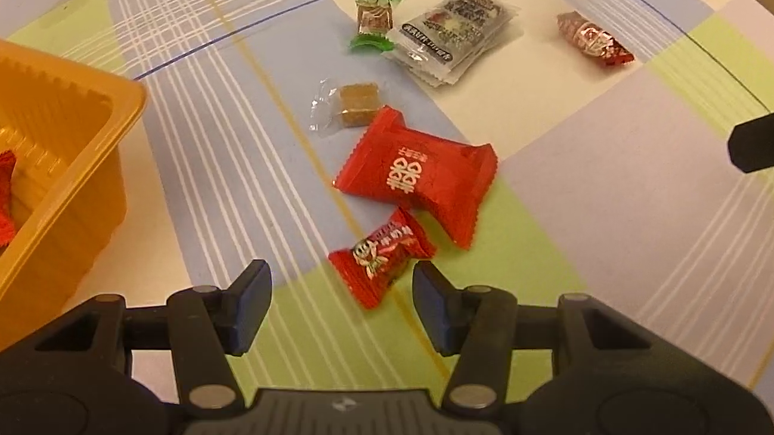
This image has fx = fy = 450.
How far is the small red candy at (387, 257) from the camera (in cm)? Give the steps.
Physical size ≈ 3.7 cm
Edge pixels: (346, 285), (425, 233)
Size in the image = sqrt((425 - 346)^2 + (285 - 233)^2) = 95 px
Distance from the camera = focal length * physical size / size in the image = 450 * 3.7 / 95 = 17.5 cm
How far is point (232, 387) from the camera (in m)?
0.063
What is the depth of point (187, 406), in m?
0.057
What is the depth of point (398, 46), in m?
0.238
